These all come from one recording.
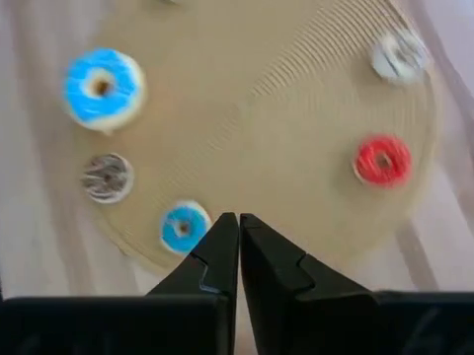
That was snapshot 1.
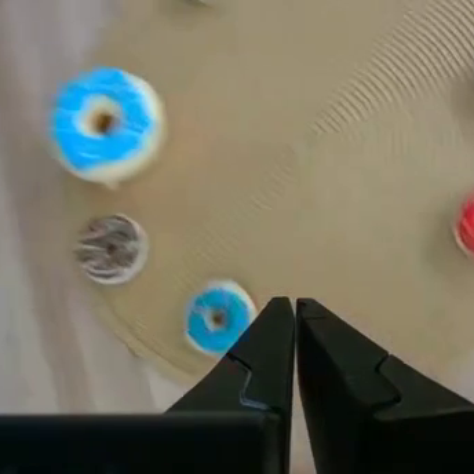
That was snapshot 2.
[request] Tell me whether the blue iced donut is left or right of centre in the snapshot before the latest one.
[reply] left
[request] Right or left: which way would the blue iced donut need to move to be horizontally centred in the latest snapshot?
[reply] right
